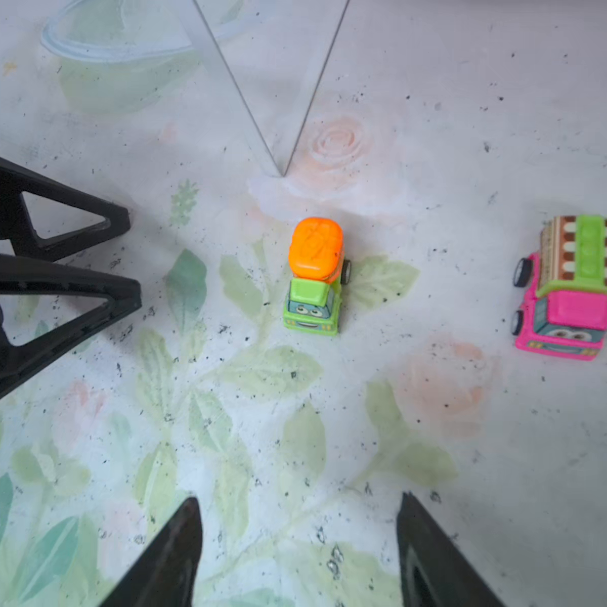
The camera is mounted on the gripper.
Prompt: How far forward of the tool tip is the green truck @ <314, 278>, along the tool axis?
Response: approximately 92 millimetres

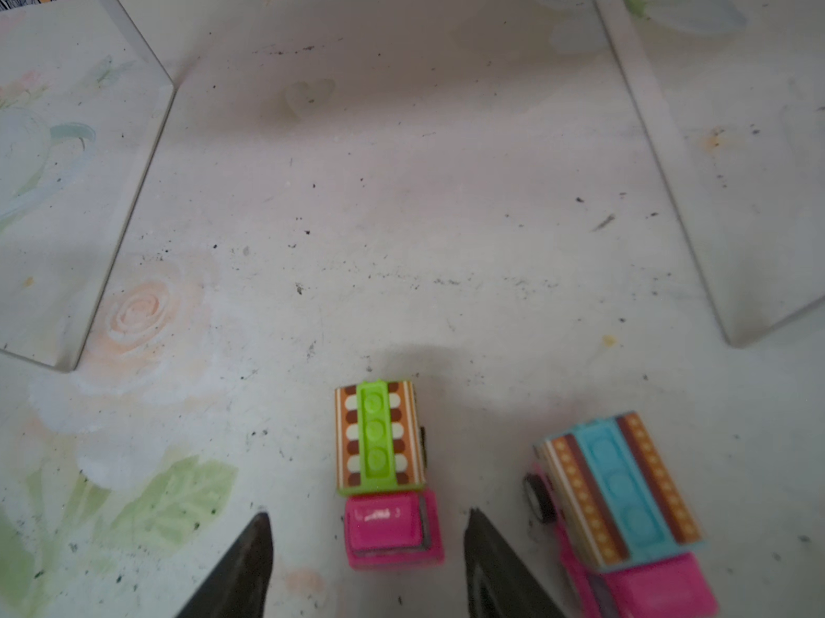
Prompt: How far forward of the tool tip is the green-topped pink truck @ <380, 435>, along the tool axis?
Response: approximately 15 millimetres

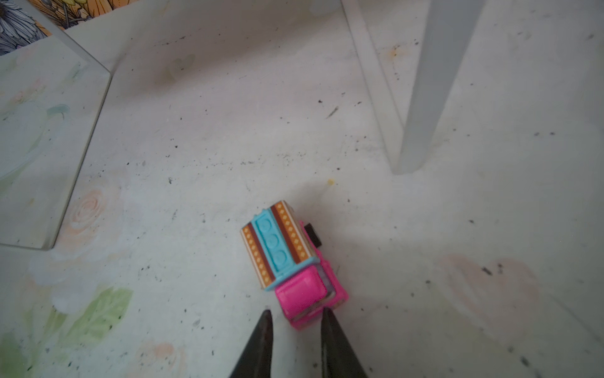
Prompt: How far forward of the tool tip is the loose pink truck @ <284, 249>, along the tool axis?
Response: approximately 8 millimetres

